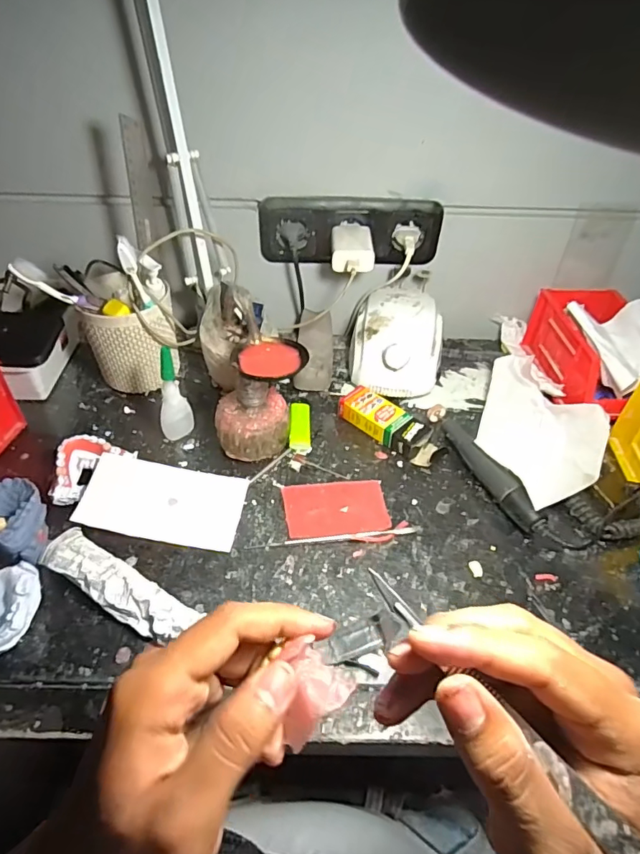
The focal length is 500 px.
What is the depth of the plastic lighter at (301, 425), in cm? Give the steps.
Opposite edges: (298, 402), (300, 454)
Real size ≈ 5.7 cm
Size in the image = √((300 - 298)² + (454 - 402)²) = 52 px
Distance = focal length × real size / size in the image = 500 × 5.7 / 52 = 54.8 cm
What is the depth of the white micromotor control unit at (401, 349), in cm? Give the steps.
Opposite edges: (396, 285), (396, 398)
Real size ≈ 13.8 cm
Size in the image = 398 - 285 = 113 px
Distance = focal length × real size / size in the image = 500 × 13.8 / 113 = 61.1 cm
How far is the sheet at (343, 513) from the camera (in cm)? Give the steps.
Opposite edges: (284, 513), (386, 504)
Real size ≈ 9.8 cm
Size in the image = √((386 - 284)² + (513 - 504)²) = 102 px
Distance = focal length × real size / size in the image = 500 × 9.8 / 102 = 48.0 cm
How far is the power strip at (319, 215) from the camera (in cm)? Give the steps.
Opposite edges: (258, 229), (440, 231)
Real size ≈ 22.2 cm
Size in the image = √((440 - 258)² + (231 - 229)²) = 182 px
Distance = focal length × real size / size in the image = 500 × 22.2 / 182 = 61.0 cm
